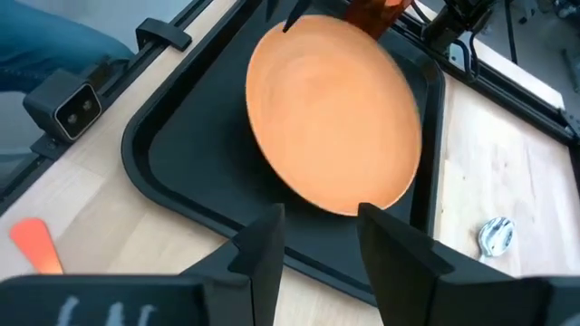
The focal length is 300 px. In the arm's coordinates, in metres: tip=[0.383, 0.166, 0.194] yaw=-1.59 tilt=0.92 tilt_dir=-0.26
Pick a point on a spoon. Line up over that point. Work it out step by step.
Spoon: pixel (496, 232)
Where the gripper would land: (238, 286)
Error right in the picture ≈ 0.345 m
Error up in the picture ≈ 0.082 m
Picture right, in the arm's axes = (cos(yaw), sin(yaw)) = (cos(-1.59), sin(-1.59)) = (-0.019, -1.000)
Picture up, in the arm's axes = (-sin(yaw), cos(yaw)) = (1.000, -0.019)
Move = error right × picture right + error up × picture up = 0.345 × (-0.019, -1.000) + 0.082 × (1.000, -0.019) = (0.075, -0.347) m
Goal = tip + move = (0.383, 0.166) + (0.075, -0.347) = (0.458, -0.181) m
Length of the move = √(0.075² + (-0.347)²) = 0.355 m
Lined up already (within 0.02 m)? 0.355 ≥ 0.02, so no
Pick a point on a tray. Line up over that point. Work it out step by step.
Tray: pixel (198, 167)
Where the gripper would land: (238, 286)
Error right in the picture ≈ -0.053 m
Error up in the picture ≈ 0.112 m
Picture right, in the arm's axes = (cos(yaw), sin(yaw)) = (cos(-1.59), sin(-1.59)) = (-0.019, -1.000)
Picture up, in the arm's axes = (-sin(yaw), cos(yaw)) = (1.000, -0.019)
Move = error right × picture right + error up × picture up = -0.053 × (-0.019, -1.000) + 0.112 × (1.000, -0.019) = (0.113, 0.051) m
Goal = tip + move = (0.383, 0.166) + (0.113, 0.051) = (0.496, 0.217) m
Length of the move = √(0.113² + 0.051²) = 0.124 m
Lined up already (within 0.02 m)? 0.124 ≥ 0.02, so no
